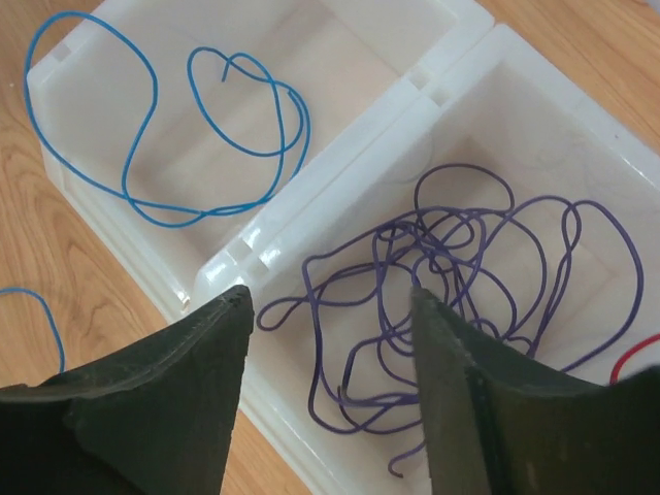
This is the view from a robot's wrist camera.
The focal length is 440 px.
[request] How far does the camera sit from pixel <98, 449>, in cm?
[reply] It's roughly 5.9 cm from the lens.
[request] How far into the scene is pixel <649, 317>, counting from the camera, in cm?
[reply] 14.3 cm.
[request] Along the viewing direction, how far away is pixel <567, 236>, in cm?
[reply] Pixel <567, 236> sits about 20.9 cm away.
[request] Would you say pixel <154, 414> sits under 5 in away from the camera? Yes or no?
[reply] yes
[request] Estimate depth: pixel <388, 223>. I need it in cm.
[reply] Close to 22.0 cm.
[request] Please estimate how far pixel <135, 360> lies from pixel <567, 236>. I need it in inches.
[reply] 7.8 in
